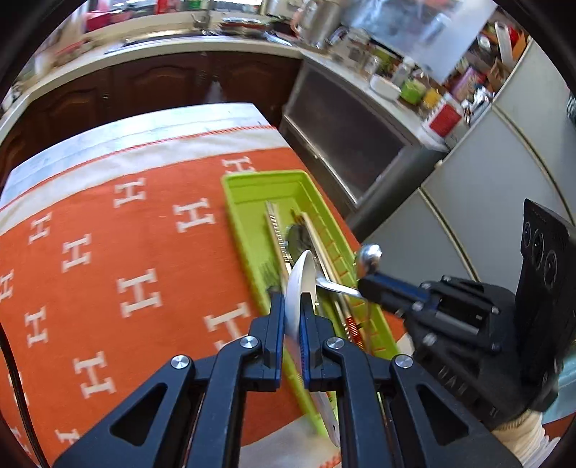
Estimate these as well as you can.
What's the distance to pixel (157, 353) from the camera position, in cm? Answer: ~17.2 cm
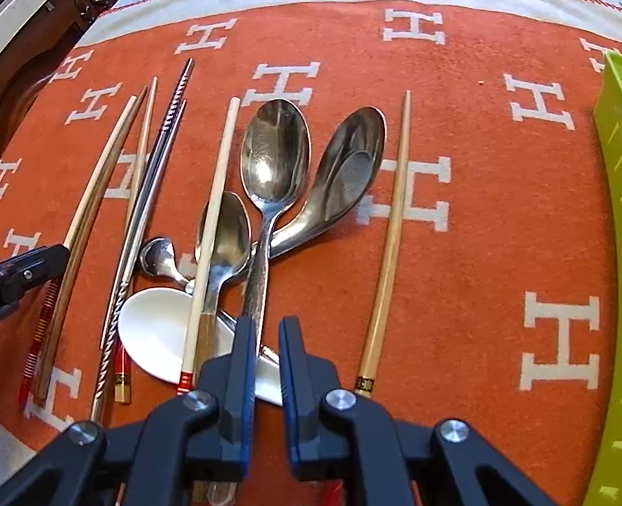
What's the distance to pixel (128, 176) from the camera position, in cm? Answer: ~21.9 cm
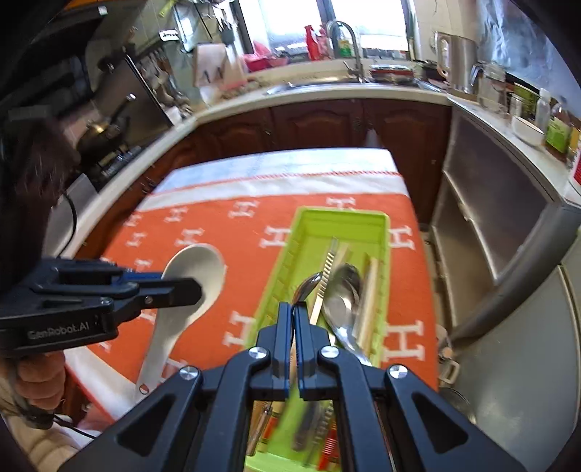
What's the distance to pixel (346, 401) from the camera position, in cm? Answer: ~5.3 cm
